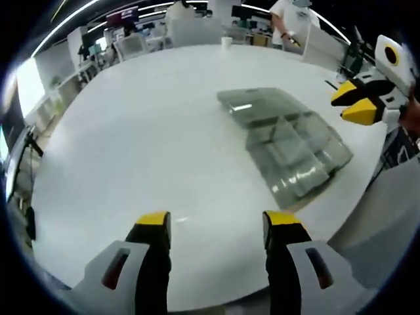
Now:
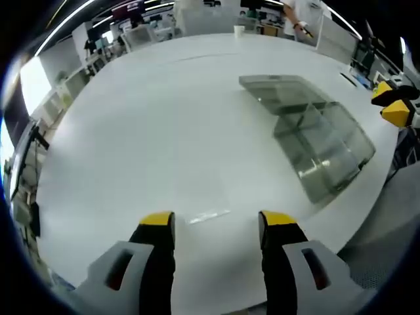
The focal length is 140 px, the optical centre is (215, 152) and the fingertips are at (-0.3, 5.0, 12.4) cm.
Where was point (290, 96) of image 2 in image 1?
[263, 110]
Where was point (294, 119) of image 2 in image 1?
[265, 131]
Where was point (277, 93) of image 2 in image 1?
[252, 107]
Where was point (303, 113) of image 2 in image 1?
[275, 126]
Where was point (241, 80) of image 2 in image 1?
[219, 95]
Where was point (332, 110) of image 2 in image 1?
[306, 120]
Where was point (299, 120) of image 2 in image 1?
[271, 132]
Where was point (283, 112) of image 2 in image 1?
[254, 126]
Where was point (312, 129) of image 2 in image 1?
[284, 140]
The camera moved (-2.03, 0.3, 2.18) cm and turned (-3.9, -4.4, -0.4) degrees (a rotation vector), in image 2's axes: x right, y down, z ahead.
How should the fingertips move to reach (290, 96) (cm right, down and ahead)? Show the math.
In image 1: (263, 110)
Lens distortion: too large to triangulate
Depth ≈ 21.3 cm
Right of the camera ≈ 13.5 cm
Down from the camera ≈ -10.1 cm
From the fingertips = (right, down, depth) - fingertips = (13.5, -10.1, 21.3) - (-0.3, 5.0, 12.4) = (13.8, -15.1, 8.9) cm
If I closed now, would that point be between the fingertips? no
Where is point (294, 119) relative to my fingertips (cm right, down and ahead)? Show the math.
In image 1: (265, 131)
Lens distortion: too large to triangulate
Depth ≈ 17.5 cm
Right of the camera ≈ 11.3 cm
Down from the camera ≈ -4.8 cm
From the fingertips = (right, down, depth) - fingertips = (11.3, -4.8, 17.5) - (-0.3, 5.0, 12.4) = (11.6, -9.8, 5.1) cm
If I closed now, would that point be between the fingertips? no
